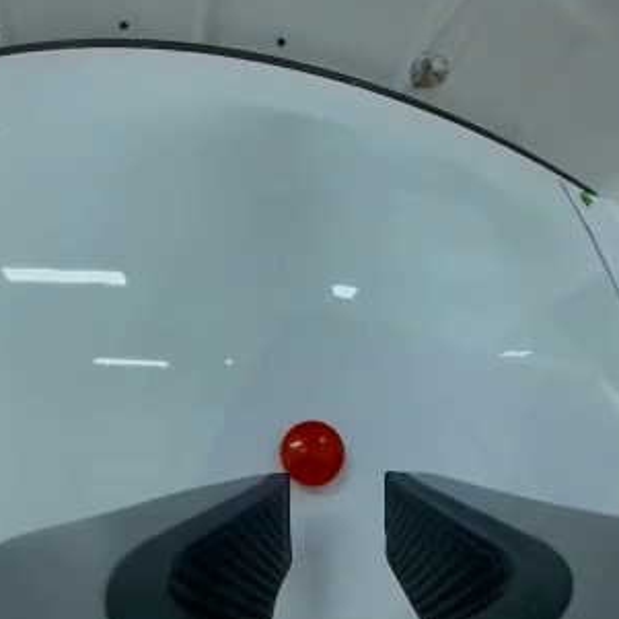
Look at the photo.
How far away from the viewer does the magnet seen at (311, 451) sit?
5.4 inches
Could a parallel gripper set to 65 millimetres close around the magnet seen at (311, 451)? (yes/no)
yes
